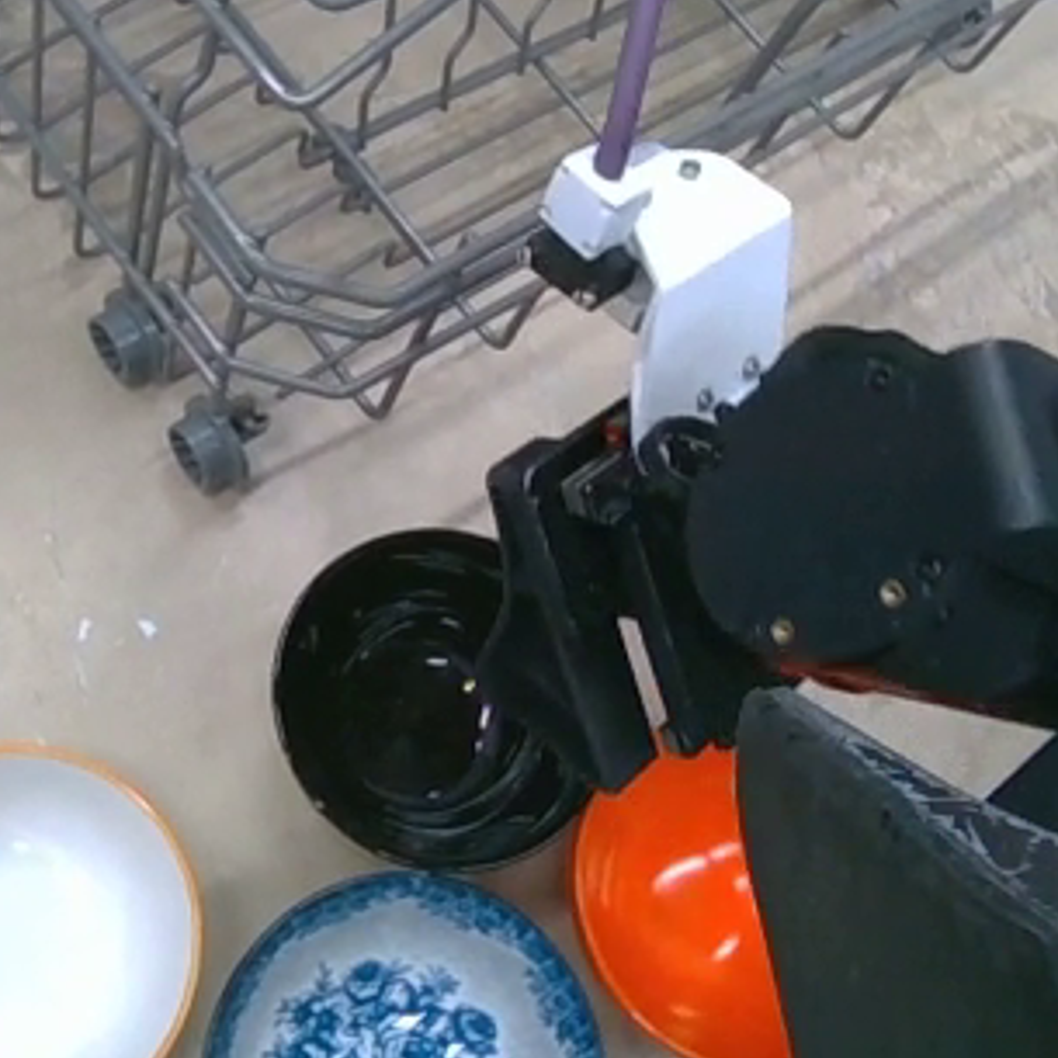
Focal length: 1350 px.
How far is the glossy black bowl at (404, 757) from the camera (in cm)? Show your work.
Actual size ≈ 10.8 cm
Edge pixels: (354, 550), (471, 869)
Size in pixels = sqrt((471 - 354)^2 + (869 - 550)^2) = 340 px
Depth = focal length * actual size / size in pixels = 1350 * 10.8 / 340 = 42.9 cm
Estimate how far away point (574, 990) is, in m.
0.404
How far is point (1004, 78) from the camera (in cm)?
70.6
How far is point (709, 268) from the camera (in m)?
0.315
